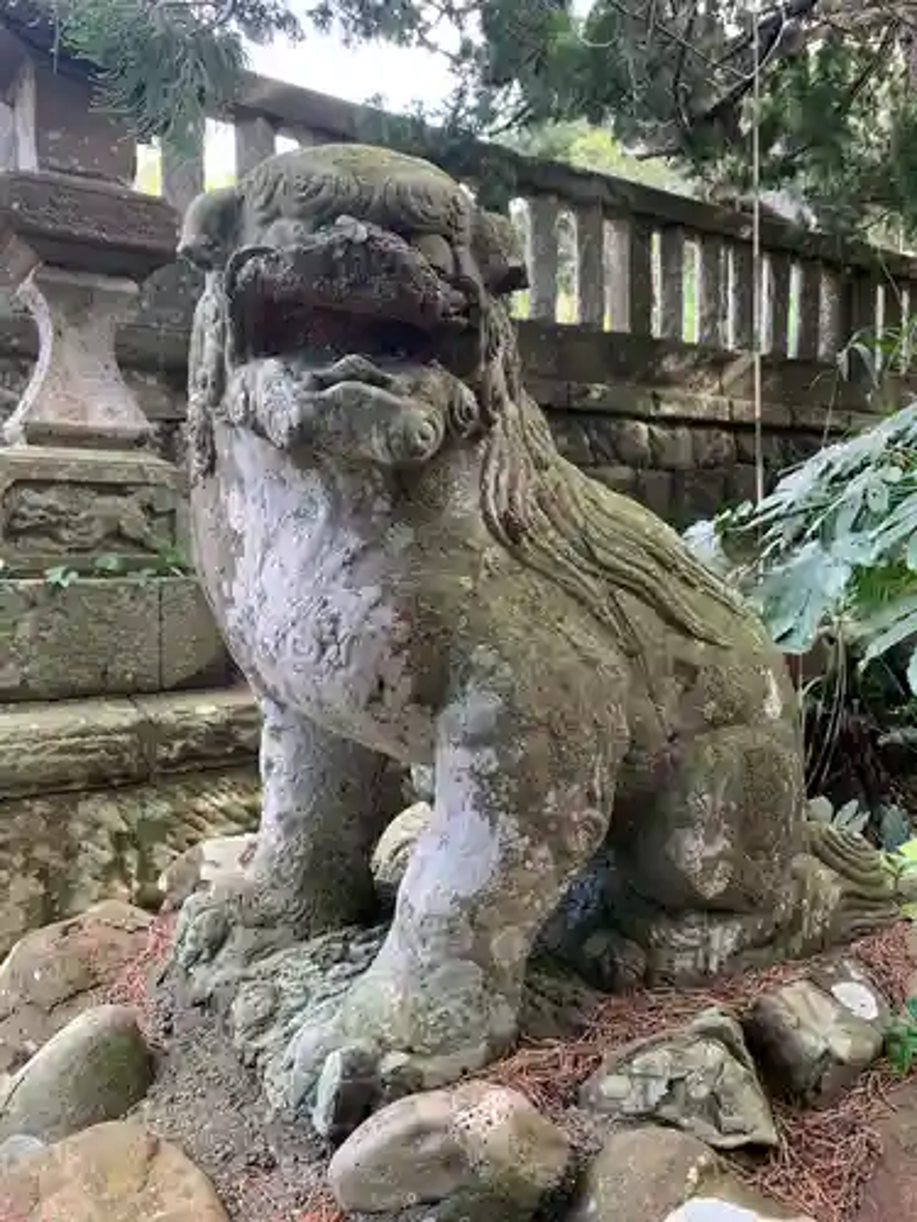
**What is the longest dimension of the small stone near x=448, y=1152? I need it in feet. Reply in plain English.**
About 0.6 feet.

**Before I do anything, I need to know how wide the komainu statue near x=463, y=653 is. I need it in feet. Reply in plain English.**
1.3 feet, roughly.

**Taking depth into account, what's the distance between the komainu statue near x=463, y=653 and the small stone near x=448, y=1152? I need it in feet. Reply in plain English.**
Looks like 1.3 feet.

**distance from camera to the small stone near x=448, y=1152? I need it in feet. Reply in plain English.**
Roughly 4.4 feet.

